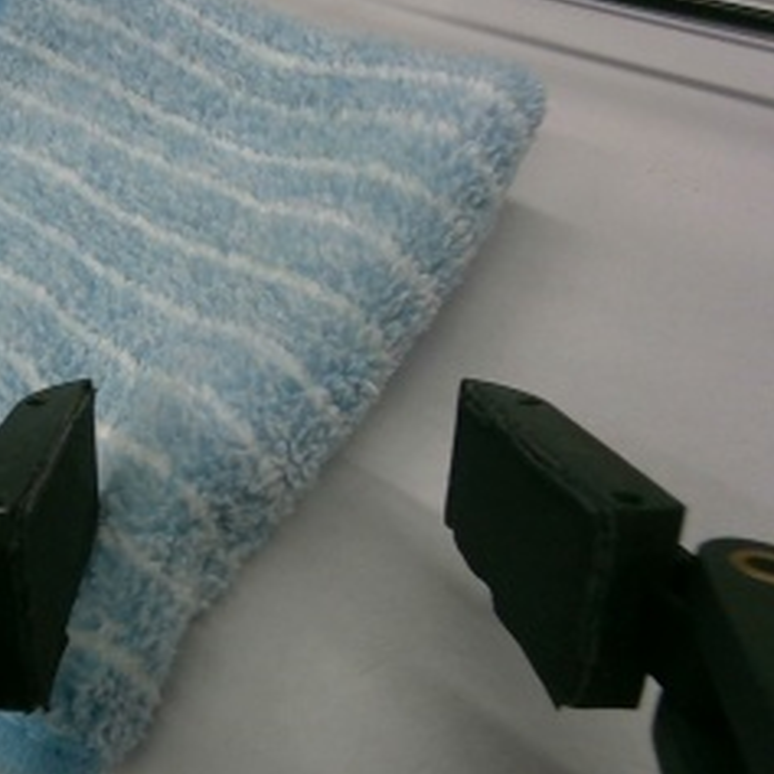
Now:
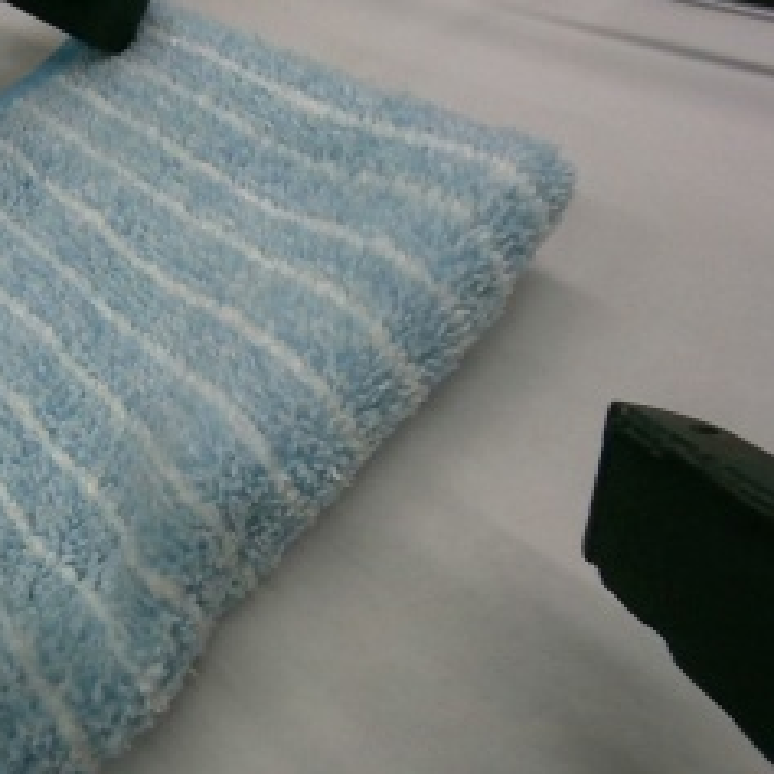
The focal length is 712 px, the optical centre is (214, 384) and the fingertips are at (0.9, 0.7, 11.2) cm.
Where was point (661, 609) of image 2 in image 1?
[489, 562]
